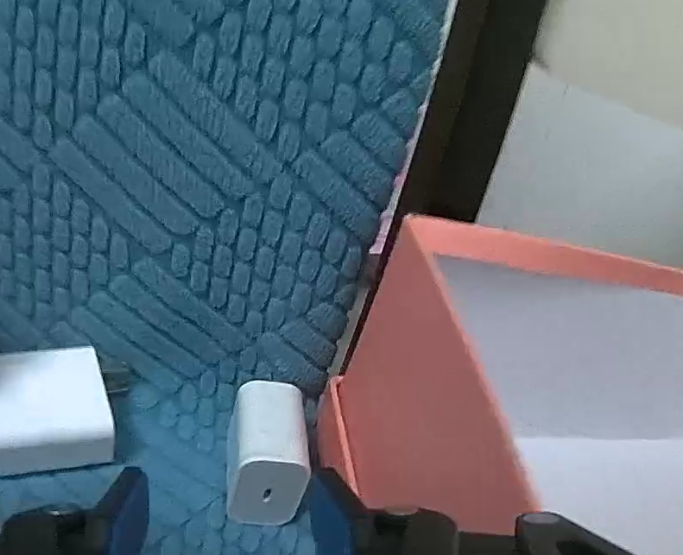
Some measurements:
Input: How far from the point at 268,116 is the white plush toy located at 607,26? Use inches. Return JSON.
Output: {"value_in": null}
Input: Which is further into the scene, the point at 450,301 or the point at 85,204? Return JSON.
Output: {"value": "point at 85,204"}
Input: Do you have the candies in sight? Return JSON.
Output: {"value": false}
Input: Tell me the distance between the pink box located at 401,349 and the point at 657,401. Use inches. Return JSON.
Output: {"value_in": 7.6}
Input: Estimate how far from the lens the small white charger located at 268,454 is. Use inches. Return JSON.
Output: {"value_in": 8.9}
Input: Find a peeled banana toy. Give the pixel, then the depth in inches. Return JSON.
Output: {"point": null, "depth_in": null}
